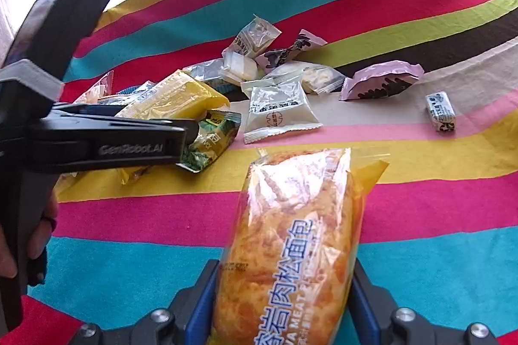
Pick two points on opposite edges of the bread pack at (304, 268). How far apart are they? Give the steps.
True span ≈ 5.0 cm
Edge pixels: (224, 255), (351, 276)
Span in pixels = sqrt((351 - 224)^2 + (276 - 255)^2) = 129 px
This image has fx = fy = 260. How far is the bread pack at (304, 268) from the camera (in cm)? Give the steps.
Depth = focal length * true span / span in pixels = 260 * 5.0 / 129 = 10.1 cm
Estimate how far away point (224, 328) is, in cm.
8.7
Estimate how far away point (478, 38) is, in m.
0.18
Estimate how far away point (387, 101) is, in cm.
23.1
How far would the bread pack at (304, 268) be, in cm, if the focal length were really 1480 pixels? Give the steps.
Depth = focal length * true span / span in pixels = 1480 * 5.0 / 129 = 57.4 cm
